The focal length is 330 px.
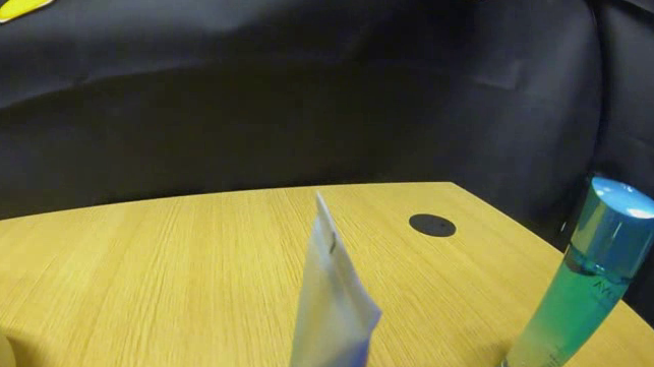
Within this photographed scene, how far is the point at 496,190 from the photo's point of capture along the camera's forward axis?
1.770 ft

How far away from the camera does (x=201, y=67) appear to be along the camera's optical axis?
0.34m

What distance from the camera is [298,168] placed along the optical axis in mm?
428

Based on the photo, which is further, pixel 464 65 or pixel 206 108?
pixel 464 65

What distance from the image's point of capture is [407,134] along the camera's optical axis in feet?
1.50

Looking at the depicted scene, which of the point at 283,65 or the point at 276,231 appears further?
the point at 283,65

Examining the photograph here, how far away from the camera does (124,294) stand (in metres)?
0.20

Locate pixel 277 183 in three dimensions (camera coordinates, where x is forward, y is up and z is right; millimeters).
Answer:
(426, 1, -66)

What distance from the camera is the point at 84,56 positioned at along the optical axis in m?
0.28

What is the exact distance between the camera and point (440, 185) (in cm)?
47.7

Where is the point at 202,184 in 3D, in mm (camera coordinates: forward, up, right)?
(394, 3, -158)

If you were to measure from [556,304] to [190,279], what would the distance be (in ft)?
0.80

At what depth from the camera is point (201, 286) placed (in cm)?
21.7

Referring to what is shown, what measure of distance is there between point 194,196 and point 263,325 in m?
0.26

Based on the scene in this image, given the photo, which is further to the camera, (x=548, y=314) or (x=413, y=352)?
(x=413, y=352)

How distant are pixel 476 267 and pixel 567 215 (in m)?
0.51

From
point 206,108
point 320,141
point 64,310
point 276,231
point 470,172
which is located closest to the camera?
point 64,310

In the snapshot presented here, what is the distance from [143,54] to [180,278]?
29.3 cm

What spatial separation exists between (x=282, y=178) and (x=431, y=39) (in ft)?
1.04

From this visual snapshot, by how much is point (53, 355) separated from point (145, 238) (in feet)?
0.55

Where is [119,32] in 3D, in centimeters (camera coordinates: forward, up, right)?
(28.7, 22.4, -23.2)

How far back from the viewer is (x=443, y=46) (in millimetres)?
418

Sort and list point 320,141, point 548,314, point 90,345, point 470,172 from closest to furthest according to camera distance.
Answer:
point 548,314 < point 90,345 < point 320,141 < point 470,172
